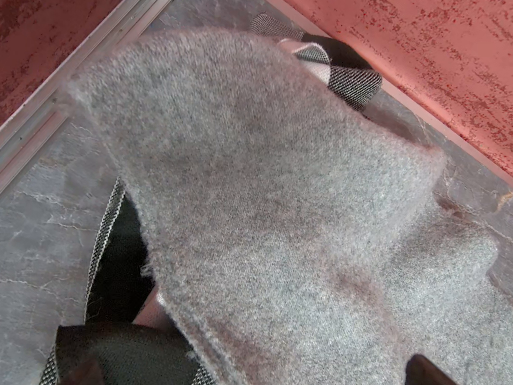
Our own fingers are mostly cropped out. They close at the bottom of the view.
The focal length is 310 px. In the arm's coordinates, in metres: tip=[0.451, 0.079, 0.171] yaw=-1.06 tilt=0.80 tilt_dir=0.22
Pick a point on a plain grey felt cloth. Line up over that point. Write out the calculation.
Plain grey felt cloth: pixel (319, 274)
Where the gripper would land: (212, 339)
Error right in the picture ≈ 0.070 m
Error up in the picture ≈ 0.035 m
Picture right, in the arm's axes = (cos(yaw), sin(yaw)) = (cos(-1.06), sin(-1.06)) = (0.489, -0.872)
Picture up, in the arm's axes = (-sin(yaw), cos(yaw)) = (0.872, 0.489)
Move = error right · picture right + error up · picture up = 0.070 · (0.489, -0.872) + 0.035 · (0.872, 0.489) = (0.065, -0.044) m
Goal = tip + move = (0.451, 0.079) + (0.065, -0.044) = (0.516, 0.035) m
Length of the move = √(0.065² + (-0.044)²) = 0.078 m
Lined up to begin with (within 0.02 m)? 0.078 ≥ 0.02, so no
